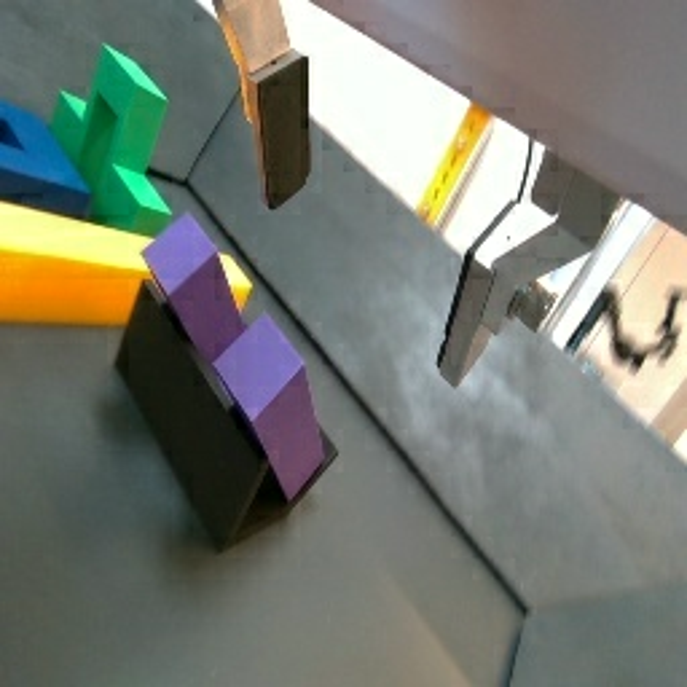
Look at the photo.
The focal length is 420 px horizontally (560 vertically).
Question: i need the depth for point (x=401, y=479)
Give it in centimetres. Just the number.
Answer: 39.1

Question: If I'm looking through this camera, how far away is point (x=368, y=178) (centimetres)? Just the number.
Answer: 56.7

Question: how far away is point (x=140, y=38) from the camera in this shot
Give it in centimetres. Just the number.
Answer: 51.1

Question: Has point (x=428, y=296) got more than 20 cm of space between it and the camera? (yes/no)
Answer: Yes.

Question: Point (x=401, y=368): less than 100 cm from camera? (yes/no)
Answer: Yes.

